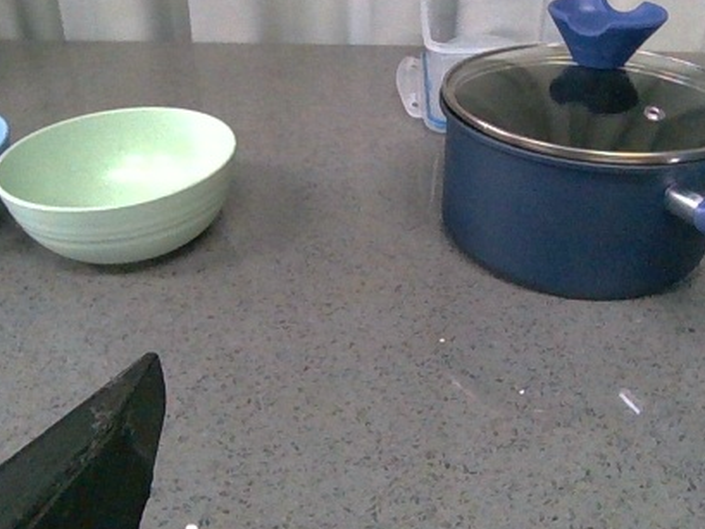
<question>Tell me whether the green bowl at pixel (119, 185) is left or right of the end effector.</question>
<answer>left</answer>
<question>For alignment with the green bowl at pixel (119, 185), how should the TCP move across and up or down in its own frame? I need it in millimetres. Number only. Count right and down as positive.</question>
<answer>(-179, 139)</answer>
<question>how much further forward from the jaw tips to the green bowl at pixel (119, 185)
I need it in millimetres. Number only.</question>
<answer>329</answer>
